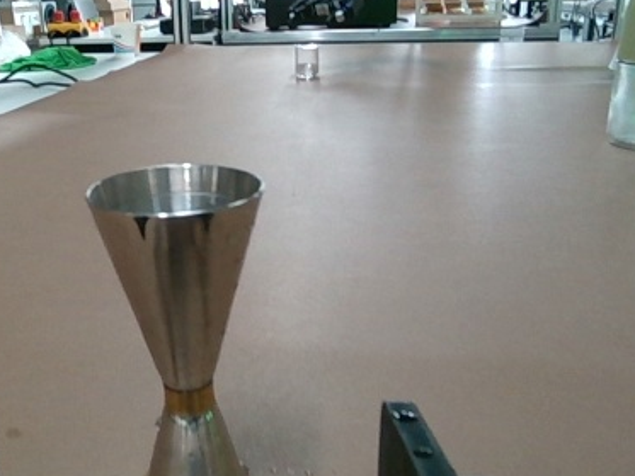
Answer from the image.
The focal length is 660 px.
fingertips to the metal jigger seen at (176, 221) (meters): 0.05
